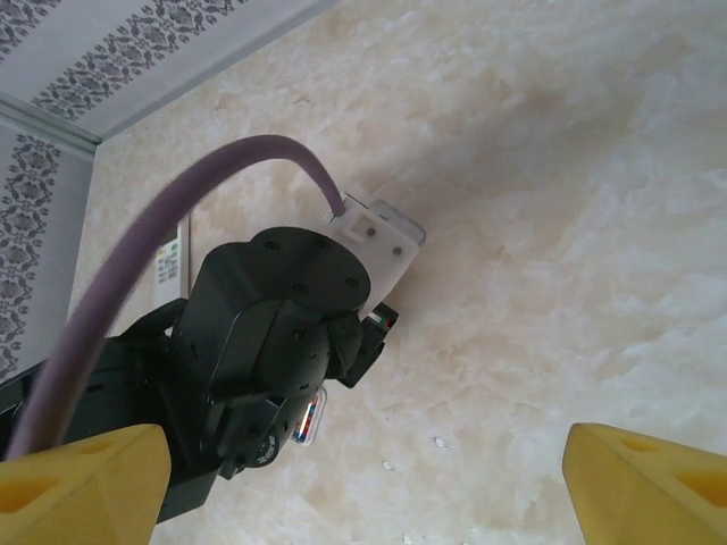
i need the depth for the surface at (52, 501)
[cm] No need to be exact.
about 6 cm
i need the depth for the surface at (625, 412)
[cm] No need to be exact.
about 28 cm
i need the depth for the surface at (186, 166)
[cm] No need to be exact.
about 63 cm
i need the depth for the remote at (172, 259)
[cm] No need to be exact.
about 57 cm
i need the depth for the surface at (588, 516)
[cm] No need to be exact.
about 8 cm
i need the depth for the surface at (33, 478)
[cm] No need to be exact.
about 7 cm
